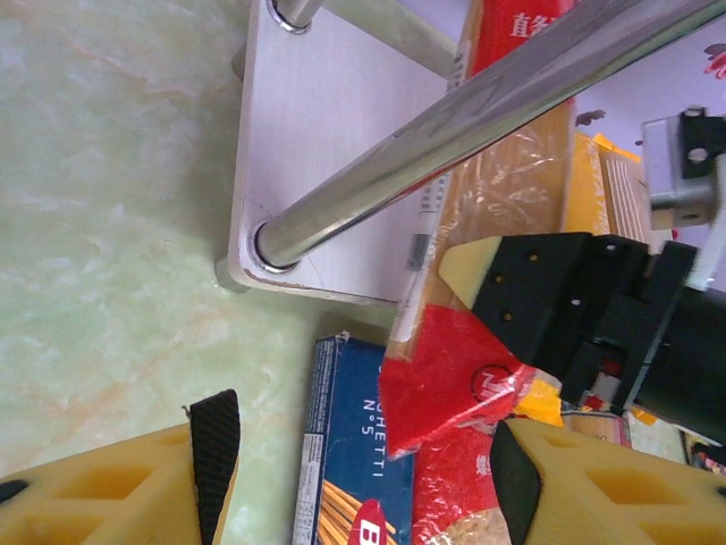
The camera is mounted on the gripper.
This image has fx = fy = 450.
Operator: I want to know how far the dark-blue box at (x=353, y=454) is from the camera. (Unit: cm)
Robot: 26.8 centimetres
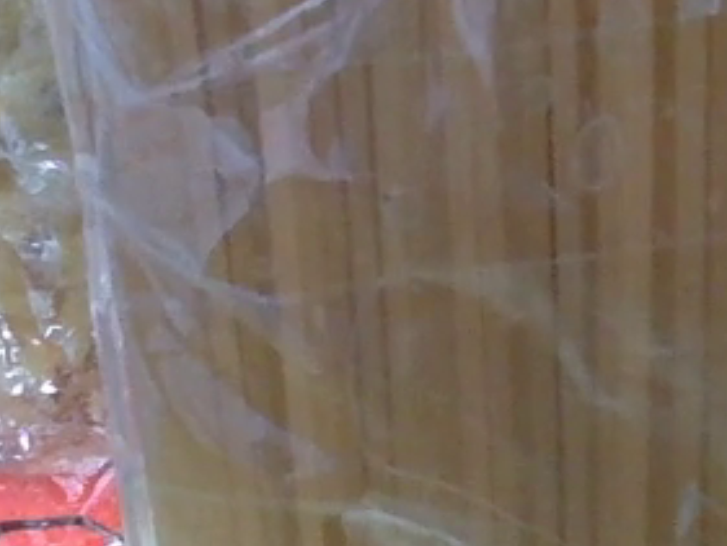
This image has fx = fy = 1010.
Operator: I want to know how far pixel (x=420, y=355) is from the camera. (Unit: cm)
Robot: 7.0 centimetres
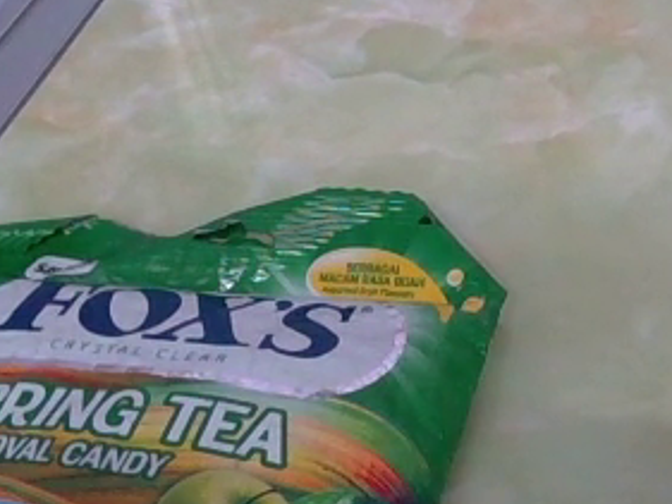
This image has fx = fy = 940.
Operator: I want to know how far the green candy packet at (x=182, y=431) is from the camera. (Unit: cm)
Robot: 16.5 centimetres
